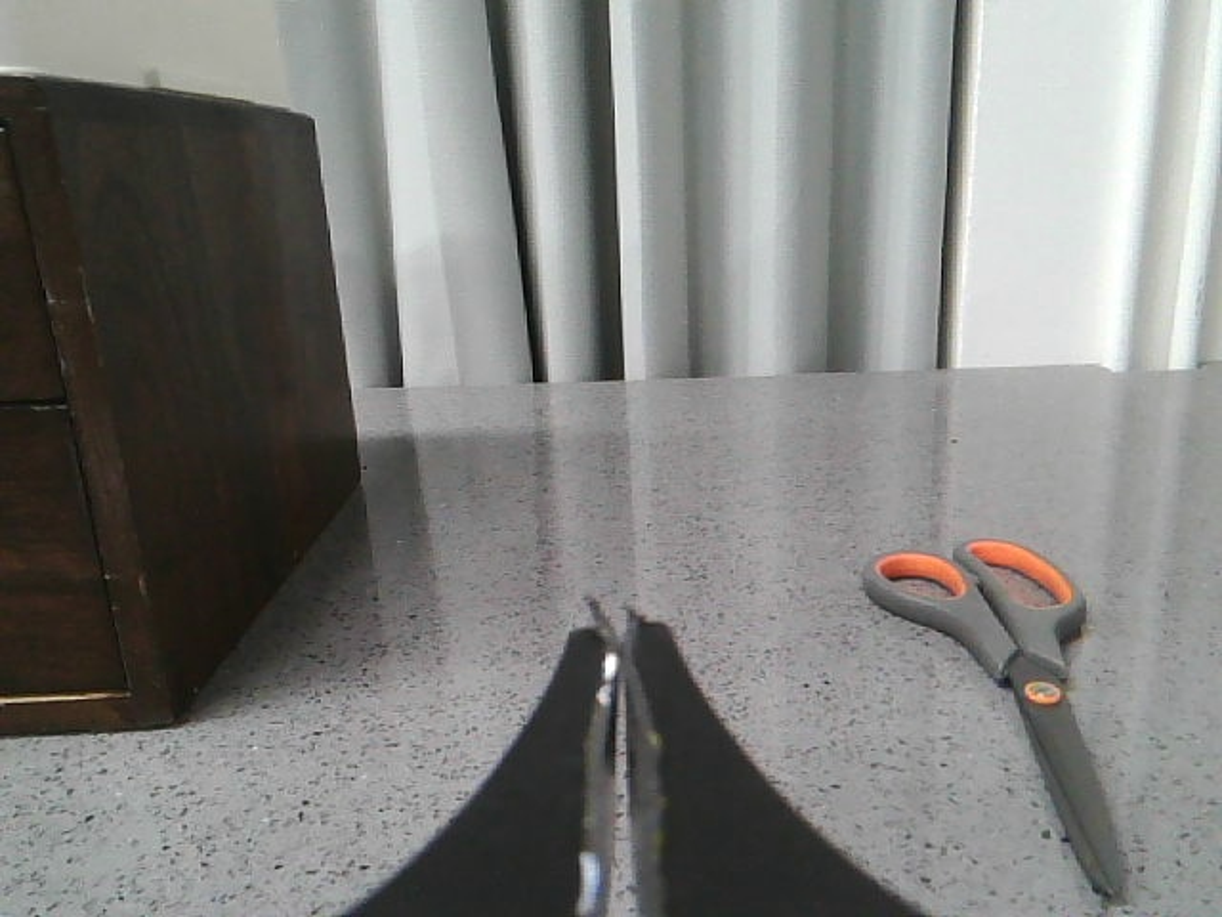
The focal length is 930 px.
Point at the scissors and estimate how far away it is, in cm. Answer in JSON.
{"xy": [1012, 669], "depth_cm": 31.6}
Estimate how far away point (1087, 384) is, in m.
0.69
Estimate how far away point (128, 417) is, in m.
0.29
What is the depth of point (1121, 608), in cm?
36.6
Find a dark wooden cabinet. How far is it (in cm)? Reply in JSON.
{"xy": [174, 383], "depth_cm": 32.3}
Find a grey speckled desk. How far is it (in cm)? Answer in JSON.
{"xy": [764, 497], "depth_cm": 49.9}
